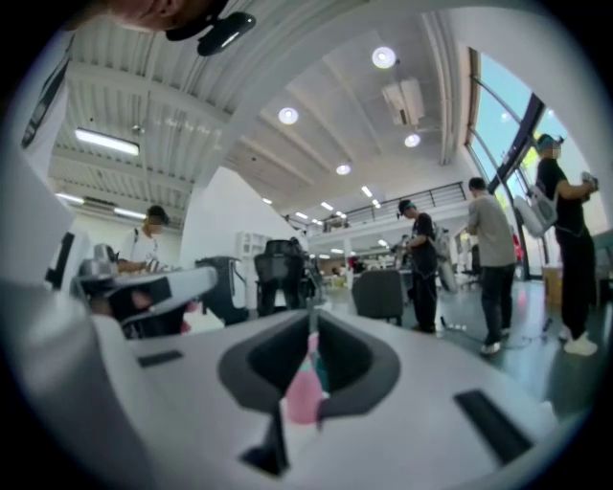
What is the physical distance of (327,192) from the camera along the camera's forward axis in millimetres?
7765

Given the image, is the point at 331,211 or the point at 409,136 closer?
the point at 409,136

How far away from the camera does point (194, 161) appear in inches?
79.13

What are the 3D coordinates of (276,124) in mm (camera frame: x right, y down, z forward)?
(-1351, -4647, 4839)

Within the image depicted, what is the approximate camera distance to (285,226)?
529.5 centimetres

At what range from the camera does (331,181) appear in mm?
7609

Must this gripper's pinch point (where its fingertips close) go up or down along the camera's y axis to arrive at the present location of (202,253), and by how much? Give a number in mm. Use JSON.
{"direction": "down", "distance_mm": 233}

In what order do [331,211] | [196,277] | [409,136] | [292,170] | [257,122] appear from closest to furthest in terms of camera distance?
[196,277], [409,136], [257,122], [292,170], [331,211]

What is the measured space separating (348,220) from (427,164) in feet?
15.206

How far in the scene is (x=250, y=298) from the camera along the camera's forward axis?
3224 millimetres

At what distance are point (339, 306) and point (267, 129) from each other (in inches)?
280.53

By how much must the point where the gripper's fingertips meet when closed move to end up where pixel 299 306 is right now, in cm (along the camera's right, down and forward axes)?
(-10.2, 66.8, 133.0)

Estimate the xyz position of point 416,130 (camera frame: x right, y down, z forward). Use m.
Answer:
(3.894, -3.971, 3.748)

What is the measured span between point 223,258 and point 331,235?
590.0cm

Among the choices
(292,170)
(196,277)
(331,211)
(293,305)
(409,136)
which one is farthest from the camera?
(331,211)

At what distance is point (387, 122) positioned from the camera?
4.226m

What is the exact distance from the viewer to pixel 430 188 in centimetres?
459.9

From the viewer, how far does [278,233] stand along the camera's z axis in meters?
4.838

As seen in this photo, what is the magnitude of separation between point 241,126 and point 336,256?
7.751 m

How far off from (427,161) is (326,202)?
5.470 m

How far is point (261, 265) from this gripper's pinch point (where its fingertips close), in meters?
1.410

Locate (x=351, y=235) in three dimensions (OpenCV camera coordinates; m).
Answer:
(2.026, -0.152, 6.674)

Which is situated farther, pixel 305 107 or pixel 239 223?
pixel 305 107

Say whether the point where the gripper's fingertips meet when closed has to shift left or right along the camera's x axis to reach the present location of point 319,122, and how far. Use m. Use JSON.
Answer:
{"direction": "right", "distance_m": 0.387}

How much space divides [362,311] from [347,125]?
6.483m

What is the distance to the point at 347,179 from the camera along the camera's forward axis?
7.042 m

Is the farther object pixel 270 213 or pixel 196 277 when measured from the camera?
pixel 270 213
